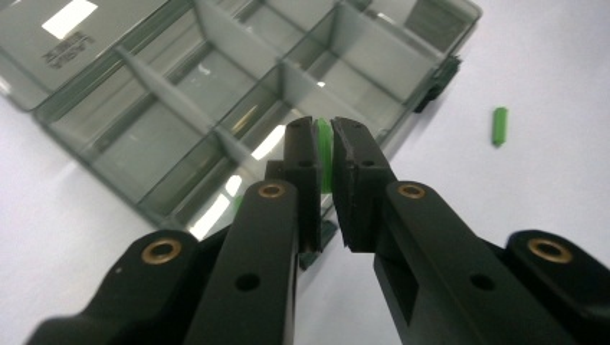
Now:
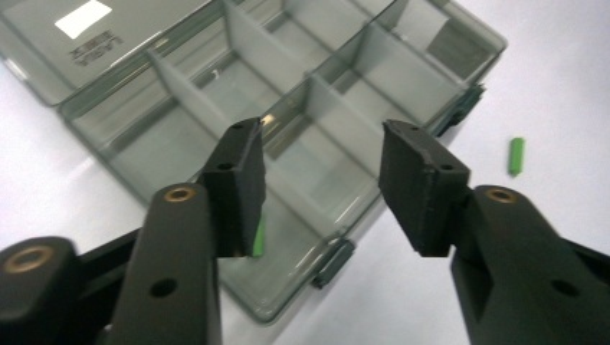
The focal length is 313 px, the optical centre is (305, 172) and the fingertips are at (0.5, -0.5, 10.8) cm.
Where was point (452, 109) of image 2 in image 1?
[427, 84]
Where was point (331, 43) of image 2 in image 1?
[305, 26]
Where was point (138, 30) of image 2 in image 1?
[111, 29]
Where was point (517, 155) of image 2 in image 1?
[500, 125]
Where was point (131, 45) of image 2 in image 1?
[103, 44]
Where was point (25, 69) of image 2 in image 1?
[6, 81]
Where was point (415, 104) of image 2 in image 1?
[394, 81]
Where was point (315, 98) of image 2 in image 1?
[290, 83]
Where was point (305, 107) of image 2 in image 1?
[282, 92]
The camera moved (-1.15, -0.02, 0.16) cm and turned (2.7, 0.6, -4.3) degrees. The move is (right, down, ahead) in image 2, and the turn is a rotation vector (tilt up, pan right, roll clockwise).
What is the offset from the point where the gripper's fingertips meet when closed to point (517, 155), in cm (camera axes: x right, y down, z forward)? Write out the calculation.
Same point in image 1: (500, 125)
Lens distortion: small
With the camera's turn undone = (500, 125) rotated by (-2.7, -0.6, 4.3) degrees = (497, 155)
Parallax in x = 497 − 517 = -20 px
Pixels from centre = 497 − 305 = 192 px
Depth = (focal length × move right − pixels from centre × move ahead) / parallax = (313 × (-1.15) − 192 × 0.16) / (-20) = (-359.95 − 30.72) / (-20) = -390.67 / (-20) = 19.5 cm
Right of the camera = (x − centre x) × depth / focal length = (517 − 305) × 19.5 / 313 = 13.2 cm
Down from the camera = (y − centre y) × depth / focal length = (155 − 172) × 19.5 / 313 = -1.1 cm
From the fingertips = (right, down, depth) − fingertips = (13.2, -1.1, 19.5) − (0.5, -0.5, 10.8) = (12.7, -0.6, 8.7) cm
Is that point where the fingertips would close? no
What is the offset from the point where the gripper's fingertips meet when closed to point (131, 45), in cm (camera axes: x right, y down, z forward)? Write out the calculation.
Same point in image 1: (103, 44)
Lens distortion: small
With the camera's turn undone = (103, 44) rotated by (-2.7, -0.6, 4.3) degrees = (112, 46)
Parallax in x = 112 − 131 = -19 px
Pixels from centre = 112 − 305 = -193 px
Depth = (focal length × move right − pixels from centre × move ahead) / parallax = (313 × (-1.15) − (-193) × 0.16) / (-19) = (-359.95 − (-30.88)) / (-19) = -329.07 / (-19) = 17.3 cm
Right of the camera = (x − centre x) × depth / focal length = (131 − 305) × 17.3 / 313 = -9.6 cm
Down from the camera = (y − centre y) × depth / focal length = (45 − 172) × 17.3 / 313 = -7.0 cm
From the fingertips = (right, down, depth) − fingertips = (-9.6, -7.0, 17.3) − (0.5, -0.5, 10.8) = (-10.1, -6.5, 6.5) cm
Is that point where the fingertips would close? no
